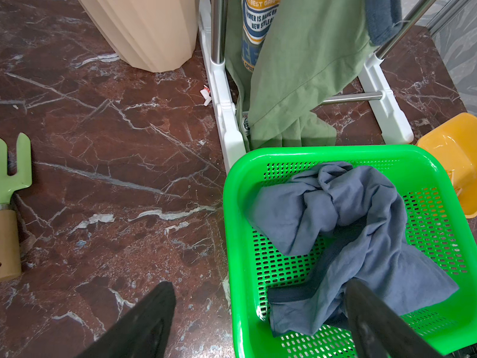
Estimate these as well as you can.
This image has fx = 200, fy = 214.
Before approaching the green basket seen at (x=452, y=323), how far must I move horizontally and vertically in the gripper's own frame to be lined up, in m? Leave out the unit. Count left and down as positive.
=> -0.269, 0.206
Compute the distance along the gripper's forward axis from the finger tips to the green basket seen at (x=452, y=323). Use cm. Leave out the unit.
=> 10.0
